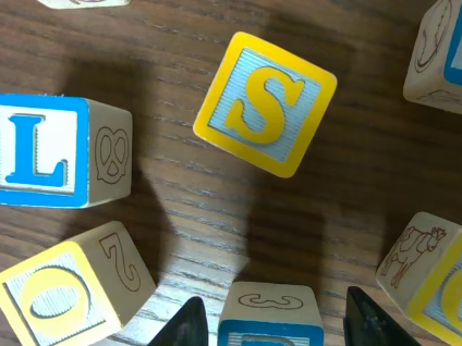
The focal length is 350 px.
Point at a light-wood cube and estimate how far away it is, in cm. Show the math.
Position in the image: (71, 294)
Edge pixels: (52, 246), (99, 339)
Size in the image = sqrt((99 - 52)**2 + (339 - 246)**2) = 104 px
Actual size ~ 2.9 cm
Distance = focal length * actual size / size in the image = 350 * 2.9 / 104 = 9.8 cm
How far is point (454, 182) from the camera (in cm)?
12.3
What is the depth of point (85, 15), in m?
0.12
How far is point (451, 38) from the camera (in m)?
0.09
